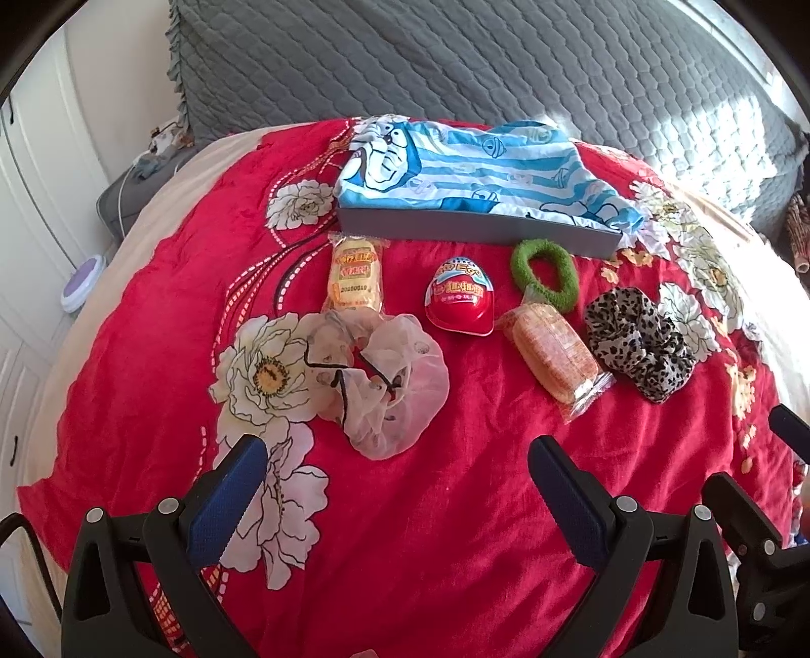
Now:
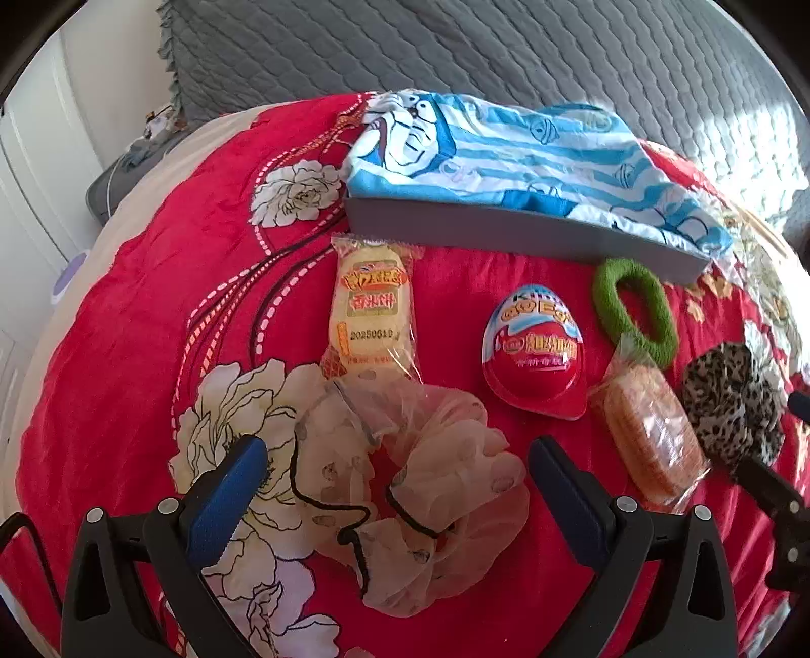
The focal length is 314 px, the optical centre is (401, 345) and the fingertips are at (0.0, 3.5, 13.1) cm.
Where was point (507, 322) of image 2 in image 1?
[437, 277]
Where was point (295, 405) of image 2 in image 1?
[305, 335]
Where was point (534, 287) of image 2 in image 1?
[457, 256]
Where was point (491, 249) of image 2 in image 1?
[438, 239]
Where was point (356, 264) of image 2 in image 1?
[344, 250]
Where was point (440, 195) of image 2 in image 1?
[398, 204]
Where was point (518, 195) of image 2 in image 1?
[452, 200]
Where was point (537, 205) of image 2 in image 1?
[467, 206]
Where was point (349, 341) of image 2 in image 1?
[340, 293]
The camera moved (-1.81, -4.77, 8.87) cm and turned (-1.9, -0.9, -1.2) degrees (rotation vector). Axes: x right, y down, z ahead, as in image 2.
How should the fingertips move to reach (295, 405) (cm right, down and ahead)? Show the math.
Match in image 1: (305, 335)
Lens distortion: small
Corrected for the turn = (305, 335) rotated by (1.9, 0.9, 1.2) degrees = (311, 323)
Parallax in y = 323 − 405 = -82 px
Pixels from centre = 323 − 345 = -22 px
Depth = (focal length × move down − pixels from centre × move ahead) / parallax = (314 × (-4.77) − (-22) × 8.87) / (-82) = (-1497.78 − (-195.14)) / (-82) = -1302.64 / (-82) = 15.9 cm
Right of the camera ≈ -5.6 cm
Down from the camera ≈ 3.2 cm
From the fingertips = (right, down, depth) − fingertips = (-5.6, 3.2, 15.9) − (0.0, 3.5, 13.1) = (-5.6, -0.3, 2.8) cm
Between the fingers? no
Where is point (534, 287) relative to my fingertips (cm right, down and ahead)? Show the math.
Match in image 1: (457, 256)
Lens distortion: too large to triangulate
Depth ≈ 14.4 cm
Right of the camera ≈ 6.6 cm
Down from the camera ≈ -2.9 cm
From the fingertips = (right, down, depth) − fingertips = (6.6, -2.9, 14.4) − (0.0, 3.5, 13.1) = (6.6, -6.4, 1.3) cm
Between the fingers? no
